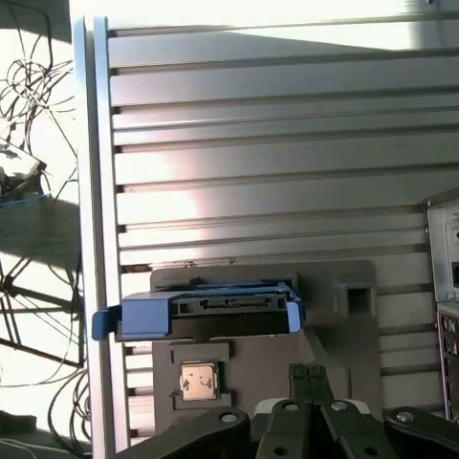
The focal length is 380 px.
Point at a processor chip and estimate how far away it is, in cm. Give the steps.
Position in the image: (197, 377)
Edge pixels: (197, 362), (199, 399)
Size in pixels = sqrt((199 - 197)^2 + (399 - 362)^2) = 37 px
Actual size: about 3.4 cm
Depth = focal length * actual size / size in pixels = 380 * 3.4 / 37 = 34.9 cm
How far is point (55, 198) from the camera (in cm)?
120.1
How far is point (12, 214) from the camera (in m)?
1.190
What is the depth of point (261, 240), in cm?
37.6
